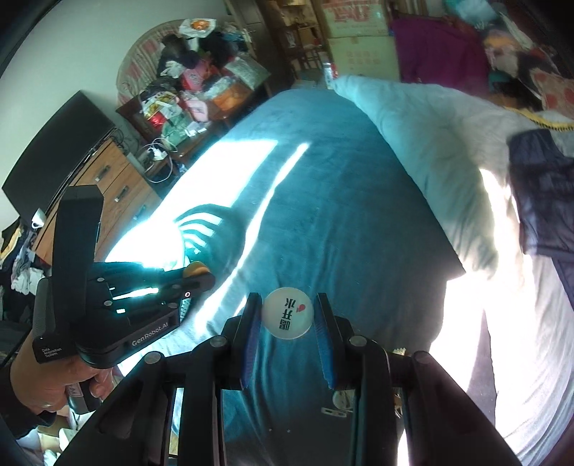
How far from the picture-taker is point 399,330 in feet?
1.049

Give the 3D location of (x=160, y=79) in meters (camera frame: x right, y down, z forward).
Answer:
(-0.871, -1.127, 1.024)

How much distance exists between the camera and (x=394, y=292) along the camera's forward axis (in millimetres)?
358

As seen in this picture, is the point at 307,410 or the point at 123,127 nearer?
the point at 307,410

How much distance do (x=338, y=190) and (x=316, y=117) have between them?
418 millimetres

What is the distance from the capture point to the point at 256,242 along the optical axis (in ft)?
1.652

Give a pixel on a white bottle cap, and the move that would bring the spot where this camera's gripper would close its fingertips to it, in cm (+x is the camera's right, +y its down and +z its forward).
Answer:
[289,317], offset (0.0, 0.2, -2.2)

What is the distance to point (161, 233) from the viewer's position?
0.506 meters

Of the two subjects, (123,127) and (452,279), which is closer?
(452,279)

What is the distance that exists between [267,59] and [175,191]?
1.808 metres

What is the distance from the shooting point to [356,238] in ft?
1.439

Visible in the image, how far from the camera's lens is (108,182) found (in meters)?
0.883

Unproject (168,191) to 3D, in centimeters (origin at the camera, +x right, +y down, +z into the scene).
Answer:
(-77.6, -33.6, 127.3)

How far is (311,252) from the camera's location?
1.479ft

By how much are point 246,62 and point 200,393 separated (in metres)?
2.007

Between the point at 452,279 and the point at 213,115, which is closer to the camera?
the point at 452,279

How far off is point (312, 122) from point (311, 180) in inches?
13.12

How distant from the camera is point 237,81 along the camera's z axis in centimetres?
132.1
